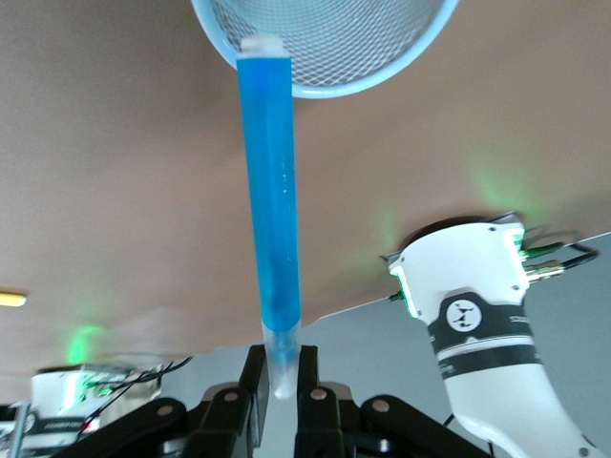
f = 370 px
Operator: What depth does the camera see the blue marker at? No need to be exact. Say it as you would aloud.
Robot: one hundred five millimetres
